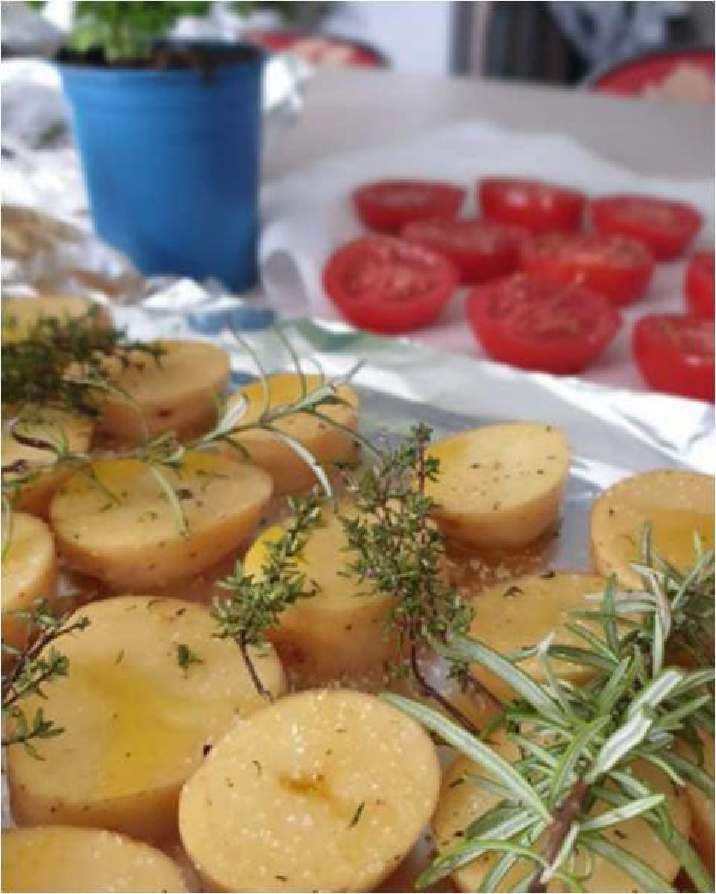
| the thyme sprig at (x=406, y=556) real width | 23 mm |
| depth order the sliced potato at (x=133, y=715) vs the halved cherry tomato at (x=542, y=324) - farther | The halved cherry tomato |
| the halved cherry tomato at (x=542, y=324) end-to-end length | 55 mm |
